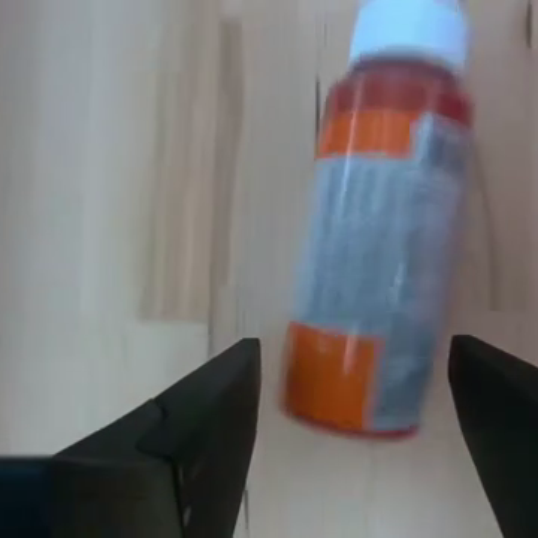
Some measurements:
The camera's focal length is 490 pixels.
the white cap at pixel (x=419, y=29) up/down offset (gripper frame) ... up by 69 millimetres
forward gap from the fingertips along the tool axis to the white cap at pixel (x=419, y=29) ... 15 millimetres
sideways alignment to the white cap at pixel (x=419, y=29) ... right by 11 millimetres
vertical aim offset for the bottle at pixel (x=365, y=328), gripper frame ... up by 13 millimetres
